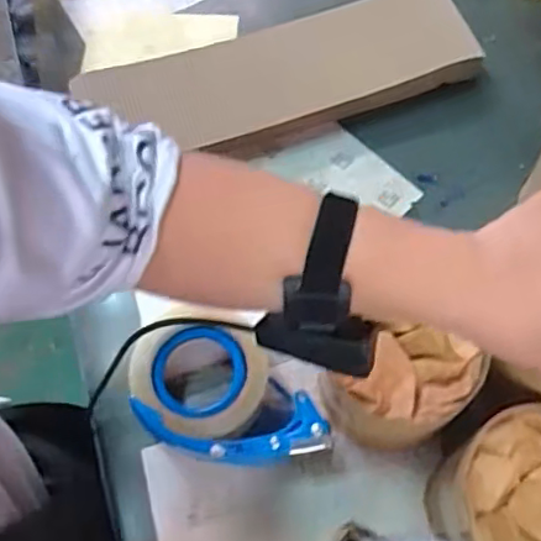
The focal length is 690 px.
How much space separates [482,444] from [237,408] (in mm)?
184

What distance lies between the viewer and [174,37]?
74.7 centimetres

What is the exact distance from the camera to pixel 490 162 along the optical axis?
2.245 ft

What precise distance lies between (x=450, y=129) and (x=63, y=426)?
17.87 inches

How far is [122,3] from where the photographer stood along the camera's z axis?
75.4 centimetres

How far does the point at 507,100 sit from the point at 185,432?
0.467 m

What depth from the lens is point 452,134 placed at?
0.686 m

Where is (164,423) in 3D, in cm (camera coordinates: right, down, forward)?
(-7.8, 11.2, 52.8)

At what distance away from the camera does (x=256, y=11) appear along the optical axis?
789 millimetres

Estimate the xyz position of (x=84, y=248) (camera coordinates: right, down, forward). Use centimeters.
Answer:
(-8.4, -1.1, 32.0)

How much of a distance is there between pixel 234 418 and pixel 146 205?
0.798 ft

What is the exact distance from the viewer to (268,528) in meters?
0.556

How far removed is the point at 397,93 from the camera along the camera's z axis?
2.178ft

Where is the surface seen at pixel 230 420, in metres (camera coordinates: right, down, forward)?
(-0.030, 0.113, 0.539)

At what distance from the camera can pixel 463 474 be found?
0.462 meters

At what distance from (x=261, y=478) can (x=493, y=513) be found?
182 millimetres

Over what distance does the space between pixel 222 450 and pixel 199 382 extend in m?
0.092

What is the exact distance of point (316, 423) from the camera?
0.525m
